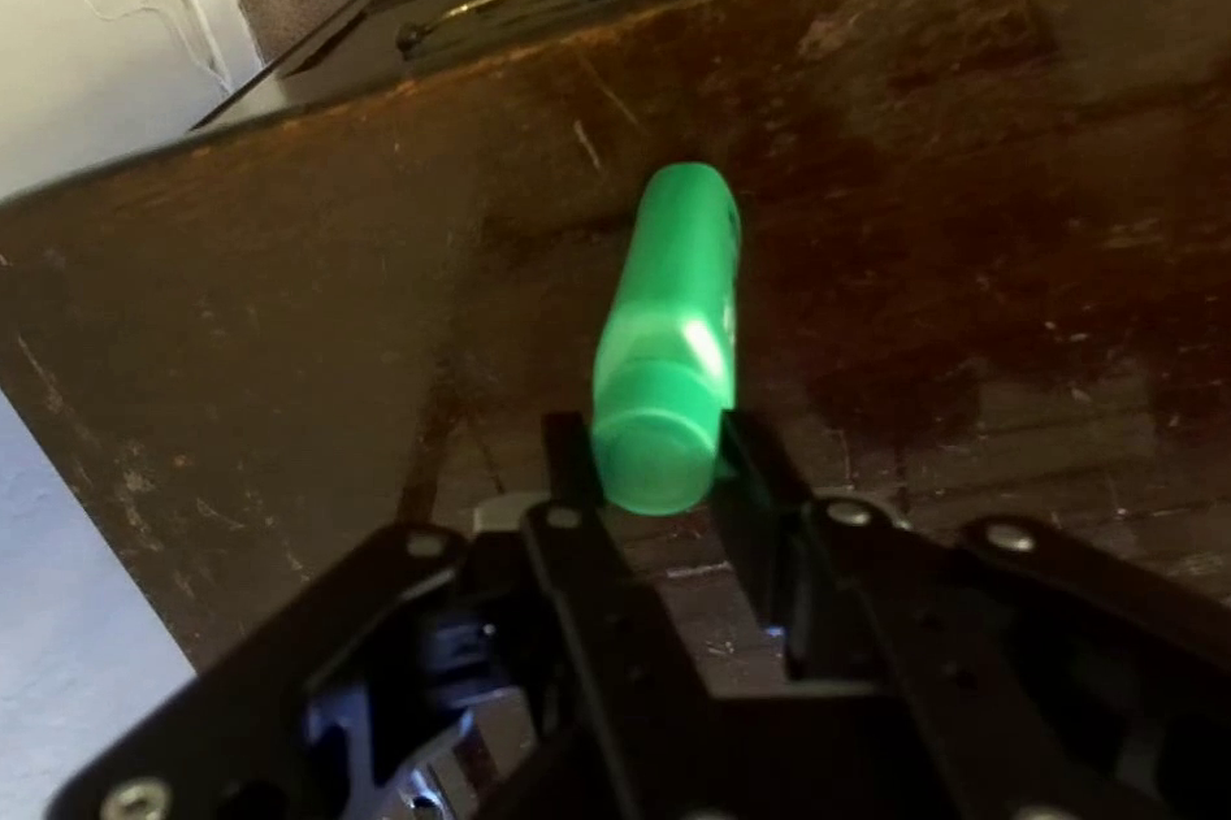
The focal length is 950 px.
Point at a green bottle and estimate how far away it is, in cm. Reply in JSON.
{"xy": [666, 341], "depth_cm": 17.3}
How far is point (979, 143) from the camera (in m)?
0.226
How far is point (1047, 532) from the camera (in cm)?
12.1
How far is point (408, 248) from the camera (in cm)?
26.1
